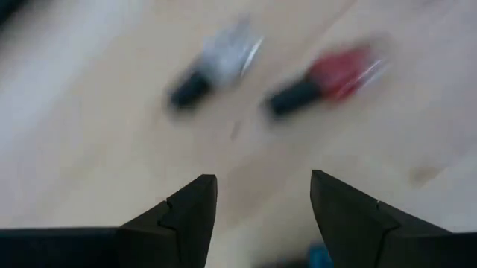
Q: Suppose a pointer is wrongly resting on the pale bottle @ [220, 60] instead of the red bottle @ [339, 74]. To fix it, should it slide right or left in the picture?
A: right
Q: Would shifting the pale bottle @ [220, 60] to the left, in the camera's view, reduce its clearance from the red bottle @ [339, 74]?
A: no
